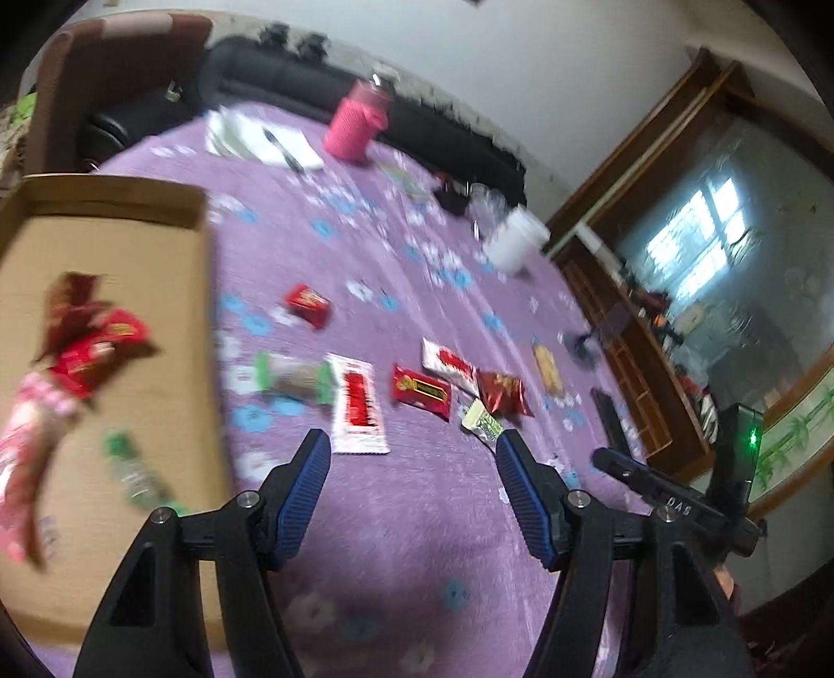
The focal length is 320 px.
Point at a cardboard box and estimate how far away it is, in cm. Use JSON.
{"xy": [160, 222], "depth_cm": 19.2}
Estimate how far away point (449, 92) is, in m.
1.231
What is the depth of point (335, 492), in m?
0.173
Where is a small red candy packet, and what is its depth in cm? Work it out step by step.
Location: (415, 389)
Edge pixels: (416, 406), (428, 376)
Apparent size = √((428 − 416)² + (406 − 376)²) = 32 px
Actual size ≈ 2.7 cm
Depth = focal length × actual size / apparent size = 320 × 2.7 / 32 = 27.0 cm
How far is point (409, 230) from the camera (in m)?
0.432
